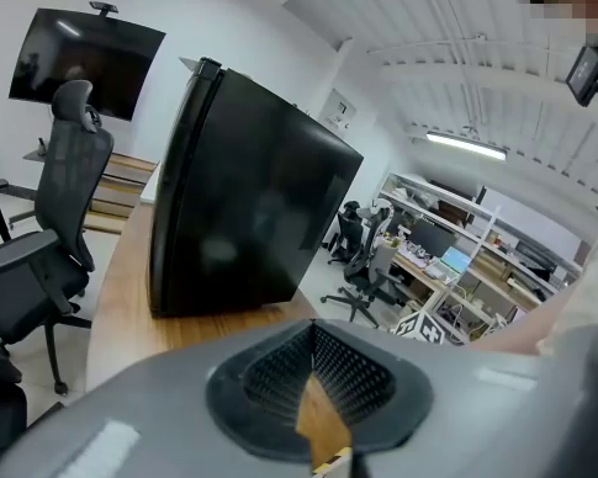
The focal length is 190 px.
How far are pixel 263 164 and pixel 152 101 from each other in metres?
1.838

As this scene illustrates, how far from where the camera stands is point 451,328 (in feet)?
7.090

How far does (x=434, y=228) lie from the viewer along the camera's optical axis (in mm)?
2184

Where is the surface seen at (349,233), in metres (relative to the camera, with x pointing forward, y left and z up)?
(2.447, -0.679, 0.072)

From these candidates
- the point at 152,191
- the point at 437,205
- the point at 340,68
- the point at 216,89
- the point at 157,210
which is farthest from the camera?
the point at 437,205

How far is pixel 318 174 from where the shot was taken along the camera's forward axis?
36.5 centimetres

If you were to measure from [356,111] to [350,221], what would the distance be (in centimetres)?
143.2

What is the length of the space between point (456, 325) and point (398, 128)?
11.363 feet

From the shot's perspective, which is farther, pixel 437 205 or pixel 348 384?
pixel 437 205

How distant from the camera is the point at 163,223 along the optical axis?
0.261 metres

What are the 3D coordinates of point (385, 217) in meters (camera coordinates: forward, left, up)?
(1.544, -0.762, 0.187)

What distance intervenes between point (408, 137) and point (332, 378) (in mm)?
4188

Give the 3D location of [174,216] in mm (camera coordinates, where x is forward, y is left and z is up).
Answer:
(263, 197, 34)

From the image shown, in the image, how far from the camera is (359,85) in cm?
182.3

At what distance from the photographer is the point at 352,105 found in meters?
1.924

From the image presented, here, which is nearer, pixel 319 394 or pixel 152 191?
pixel 319 394

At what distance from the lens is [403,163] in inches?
132.28

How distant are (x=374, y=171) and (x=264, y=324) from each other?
122.27 inches

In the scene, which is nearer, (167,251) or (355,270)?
(167,251)

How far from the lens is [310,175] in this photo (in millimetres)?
356

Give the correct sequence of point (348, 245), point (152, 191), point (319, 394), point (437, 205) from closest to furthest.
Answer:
point (319, 394) < point (152, 191) < point (348, 245) < point (437, 205)

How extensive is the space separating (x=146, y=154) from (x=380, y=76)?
2.884 m

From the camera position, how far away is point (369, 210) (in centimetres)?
161.7
